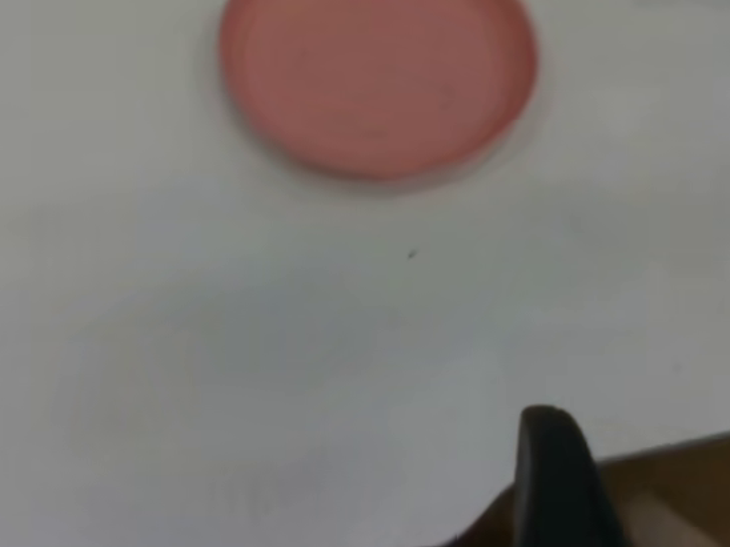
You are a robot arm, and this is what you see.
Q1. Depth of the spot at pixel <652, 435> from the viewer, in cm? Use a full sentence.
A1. The camera is separated from the spot at pixel <652, 435> by 43 cm.

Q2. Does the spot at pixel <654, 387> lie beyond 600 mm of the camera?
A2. no

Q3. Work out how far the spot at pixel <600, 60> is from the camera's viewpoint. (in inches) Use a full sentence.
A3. Along the camera's viewing axis, the spot at pixel <600, 60> is 21 in out.

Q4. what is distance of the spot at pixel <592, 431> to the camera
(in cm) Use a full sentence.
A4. Relative to the camera, the spot at pixel <592, 431> sits at a depth of 43 cm.

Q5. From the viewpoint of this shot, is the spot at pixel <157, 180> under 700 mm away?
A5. yes

